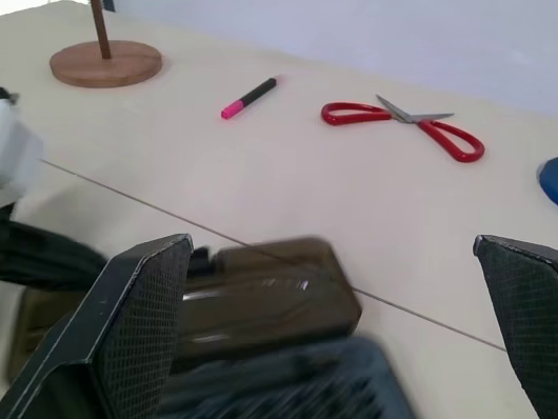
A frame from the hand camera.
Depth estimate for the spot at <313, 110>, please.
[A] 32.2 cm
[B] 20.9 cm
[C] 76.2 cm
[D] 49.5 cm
D

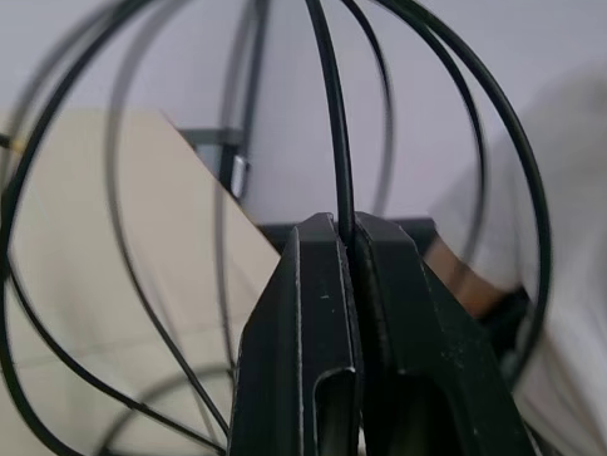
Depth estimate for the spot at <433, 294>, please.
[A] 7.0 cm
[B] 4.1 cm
A

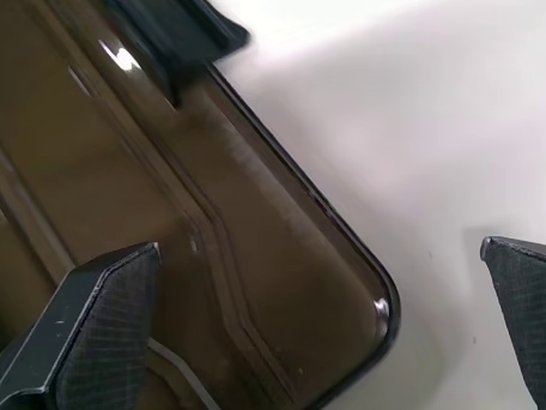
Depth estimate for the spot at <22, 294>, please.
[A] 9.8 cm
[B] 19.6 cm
A

